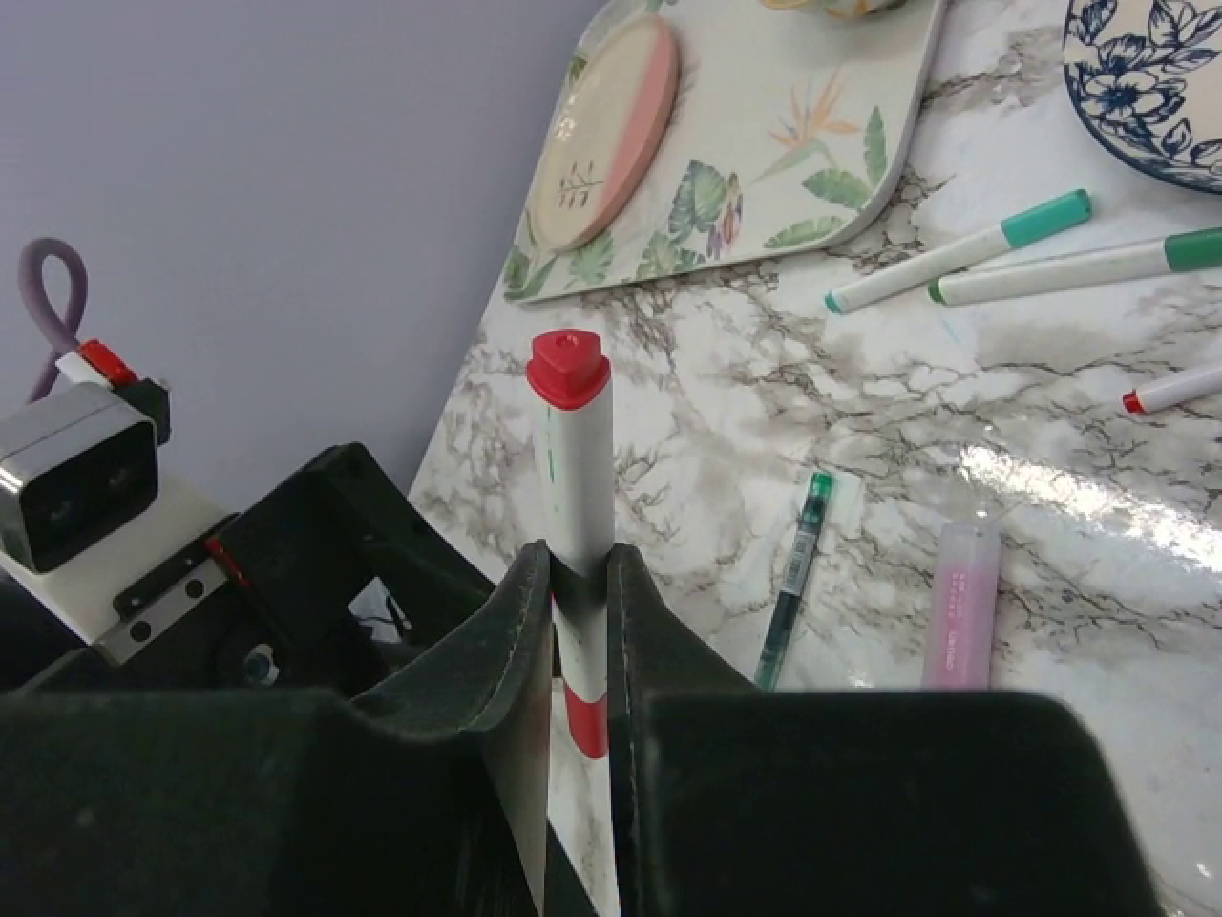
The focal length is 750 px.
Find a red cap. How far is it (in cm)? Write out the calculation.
Position in the image: (566, 371)
Endpoints: (527, 369), (610, 369)
Span in the image = 610 - 527 = 83 px
Real span ≈ 1.3 cm
Depth = focal length × real span / span in the image = 750 × 1.3 / 83 = 11.7 cm
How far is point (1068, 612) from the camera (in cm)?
25.9
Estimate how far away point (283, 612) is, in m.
0.25
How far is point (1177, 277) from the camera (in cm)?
26.1
